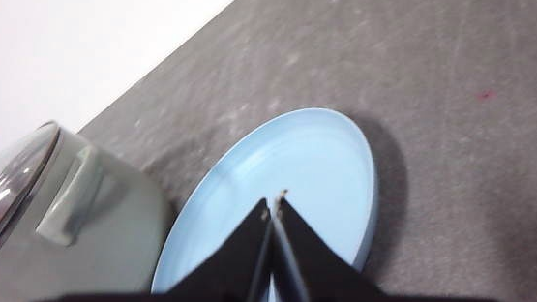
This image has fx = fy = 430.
How much do the fingers need to go left or right to get in line with the steamer at (53, 225)?
That's 14.6 centimeters left.
Is the closest approach of the TCP's axis to the blue plate at (294, 186) within 4 centimeters?
no
How far must I push the gripper forward so the fingertips line up with the blue plate at (294, 186)?
Estimated 17.3 centimeters.
